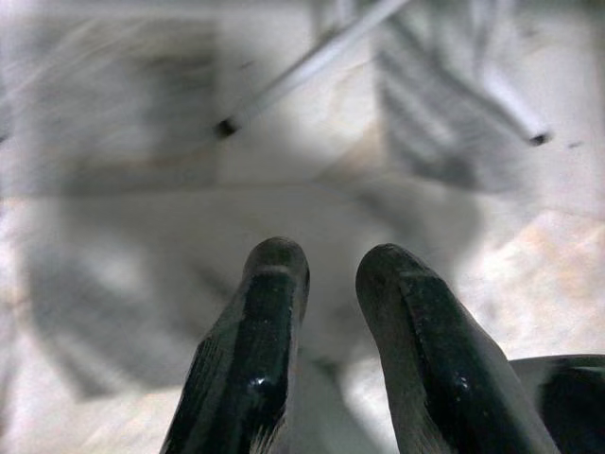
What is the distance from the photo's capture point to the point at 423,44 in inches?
29.70

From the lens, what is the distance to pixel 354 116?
0.70 meters

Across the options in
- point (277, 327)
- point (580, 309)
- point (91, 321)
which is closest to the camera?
point (277, 327)

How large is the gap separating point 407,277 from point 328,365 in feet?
1.92

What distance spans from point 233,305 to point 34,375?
0.68 m

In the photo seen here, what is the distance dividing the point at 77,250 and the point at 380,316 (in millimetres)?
656

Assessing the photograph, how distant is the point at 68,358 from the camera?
23.01 inches

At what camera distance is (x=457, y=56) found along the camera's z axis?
77.0 cm

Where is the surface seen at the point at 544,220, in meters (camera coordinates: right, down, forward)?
(0.470, -0.012, 0.742)

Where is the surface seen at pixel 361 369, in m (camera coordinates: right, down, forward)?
(0.096, 0.236, 0.633)

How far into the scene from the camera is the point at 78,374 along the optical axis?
0.58m

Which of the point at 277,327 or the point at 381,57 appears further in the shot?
the point at 381,57

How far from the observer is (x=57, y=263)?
1.993 ft

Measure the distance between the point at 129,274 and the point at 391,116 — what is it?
54.0 centimetres

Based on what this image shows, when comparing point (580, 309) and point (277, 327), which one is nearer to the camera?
point (277, 327)

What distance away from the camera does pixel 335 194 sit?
27.51 inches

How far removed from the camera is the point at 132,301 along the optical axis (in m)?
0.61

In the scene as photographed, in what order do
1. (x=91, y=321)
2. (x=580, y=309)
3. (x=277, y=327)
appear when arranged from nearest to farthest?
(x=277, y=327)
(x=91, y=321)
(x=580, y=309)

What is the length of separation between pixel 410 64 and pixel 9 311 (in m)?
0.81

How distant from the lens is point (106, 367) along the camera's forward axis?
0.59m

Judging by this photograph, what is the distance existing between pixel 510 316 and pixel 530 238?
0.511 feet

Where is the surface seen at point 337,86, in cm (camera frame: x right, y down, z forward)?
(6.3, -25.9, 70.3)
